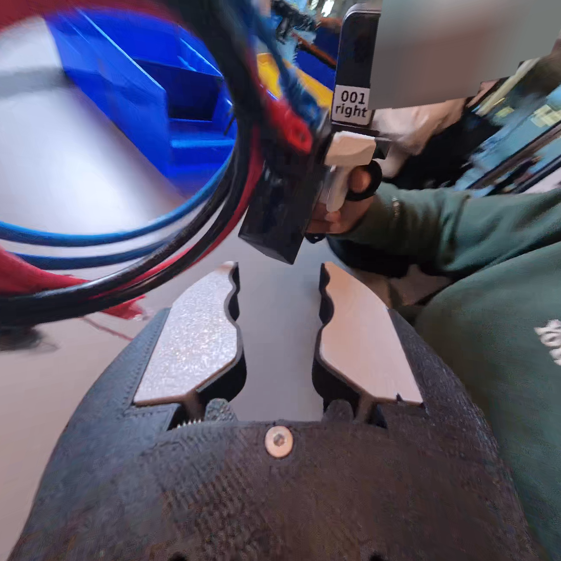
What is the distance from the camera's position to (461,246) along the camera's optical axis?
13.33 inches

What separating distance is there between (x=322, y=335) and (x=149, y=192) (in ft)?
0.976

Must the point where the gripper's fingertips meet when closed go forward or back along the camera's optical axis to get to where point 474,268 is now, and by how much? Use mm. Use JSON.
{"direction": "forward", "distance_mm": 182}

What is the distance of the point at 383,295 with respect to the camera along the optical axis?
36.7 cm

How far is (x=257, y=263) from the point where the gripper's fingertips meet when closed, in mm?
155

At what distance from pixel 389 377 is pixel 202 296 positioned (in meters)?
0.074

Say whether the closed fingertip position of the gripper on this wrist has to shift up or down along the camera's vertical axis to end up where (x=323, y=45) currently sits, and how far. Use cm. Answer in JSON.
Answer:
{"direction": "up", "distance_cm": 209.9}

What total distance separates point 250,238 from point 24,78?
436mm

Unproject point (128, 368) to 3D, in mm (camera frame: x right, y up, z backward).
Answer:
(-45, -26, -69)

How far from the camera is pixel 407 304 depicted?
1.210ft

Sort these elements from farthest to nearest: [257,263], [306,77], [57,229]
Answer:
[306,77] → [257,263] → [57,229]

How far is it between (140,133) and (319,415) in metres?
0.388

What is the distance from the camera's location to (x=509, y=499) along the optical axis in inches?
1.80

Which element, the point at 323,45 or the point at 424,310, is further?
the point at 323,45

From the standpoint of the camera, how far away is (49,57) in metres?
0.361

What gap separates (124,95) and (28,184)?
0.498 feet

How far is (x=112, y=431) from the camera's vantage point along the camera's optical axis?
0.179ft

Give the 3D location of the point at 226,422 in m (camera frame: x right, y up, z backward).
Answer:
(-0.012, -0.032, -0.054)

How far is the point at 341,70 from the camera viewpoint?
21.7 centimetres

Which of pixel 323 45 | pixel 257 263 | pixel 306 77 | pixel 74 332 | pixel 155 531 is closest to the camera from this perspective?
pixel 155 531

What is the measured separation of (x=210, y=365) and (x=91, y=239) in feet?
0.411

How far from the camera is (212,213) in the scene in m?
0.116

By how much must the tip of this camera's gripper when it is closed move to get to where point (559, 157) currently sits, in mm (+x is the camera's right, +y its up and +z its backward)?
(655, 279, -408)

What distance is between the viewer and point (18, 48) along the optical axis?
1.122ft

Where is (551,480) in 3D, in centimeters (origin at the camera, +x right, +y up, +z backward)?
(17.3, -12.8, -15.0)
